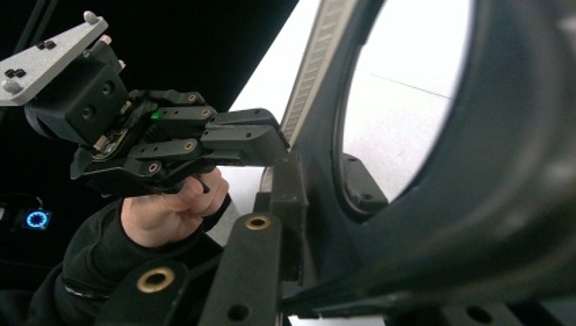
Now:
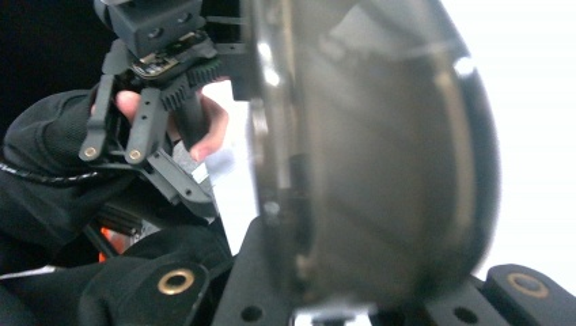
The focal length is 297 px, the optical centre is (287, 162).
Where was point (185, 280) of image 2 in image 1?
on the gripper
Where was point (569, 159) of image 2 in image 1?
out of view
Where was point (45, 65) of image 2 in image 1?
hidden
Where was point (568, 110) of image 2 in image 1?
out of view
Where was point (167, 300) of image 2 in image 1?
on the gripper
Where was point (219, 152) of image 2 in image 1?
hidden
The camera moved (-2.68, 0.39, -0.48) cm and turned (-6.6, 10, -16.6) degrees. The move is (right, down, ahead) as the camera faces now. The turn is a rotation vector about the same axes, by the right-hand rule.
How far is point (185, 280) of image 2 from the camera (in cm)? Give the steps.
Match in image 1: it moves with the camera, so can't triangulate
Depth ≈ 6.4 cm
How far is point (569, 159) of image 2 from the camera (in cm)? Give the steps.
Match in image 1: out of view, so can't triangulate
Depth ≈ 16.0 cm
